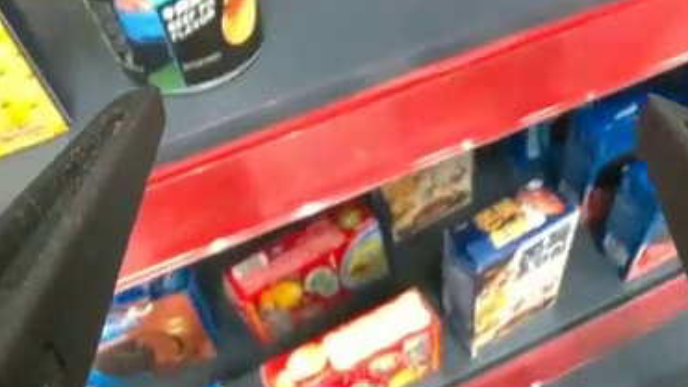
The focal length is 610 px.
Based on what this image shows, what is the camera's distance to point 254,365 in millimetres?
644

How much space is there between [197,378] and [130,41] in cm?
46.9

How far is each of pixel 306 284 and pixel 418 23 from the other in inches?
15.40

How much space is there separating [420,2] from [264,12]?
3.08 inches

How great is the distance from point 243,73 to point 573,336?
478 millimetres

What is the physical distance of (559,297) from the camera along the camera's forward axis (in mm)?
620

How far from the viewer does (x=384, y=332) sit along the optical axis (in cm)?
54.8

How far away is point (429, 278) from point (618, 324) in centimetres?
20.0

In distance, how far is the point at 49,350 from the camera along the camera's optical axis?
0.269 feet

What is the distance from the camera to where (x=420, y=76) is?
0.271 metres

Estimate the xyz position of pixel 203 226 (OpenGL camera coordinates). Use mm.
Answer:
(-61, -14, -266)

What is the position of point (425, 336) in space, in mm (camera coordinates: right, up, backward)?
(74, -128, -560)

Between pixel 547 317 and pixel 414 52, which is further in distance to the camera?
pixel 547 317

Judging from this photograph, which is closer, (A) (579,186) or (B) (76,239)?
(B) (76,239)

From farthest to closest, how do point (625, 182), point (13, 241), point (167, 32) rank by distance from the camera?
point (625, 182)
point (167, 32)
point (13, 241)

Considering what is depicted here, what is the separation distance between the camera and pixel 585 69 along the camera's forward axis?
11.34 inches

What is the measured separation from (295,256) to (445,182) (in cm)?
19.5

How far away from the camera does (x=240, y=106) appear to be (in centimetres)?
26.2

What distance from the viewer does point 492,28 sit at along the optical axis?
0.278 meters

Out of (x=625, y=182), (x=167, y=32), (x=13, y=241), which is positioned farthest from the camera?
(x=625, y=182)

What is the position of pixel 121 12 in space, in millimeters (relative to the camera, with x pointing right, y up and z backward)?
(-90, 73, -239)

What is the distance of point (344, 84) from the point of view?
0.267 metres
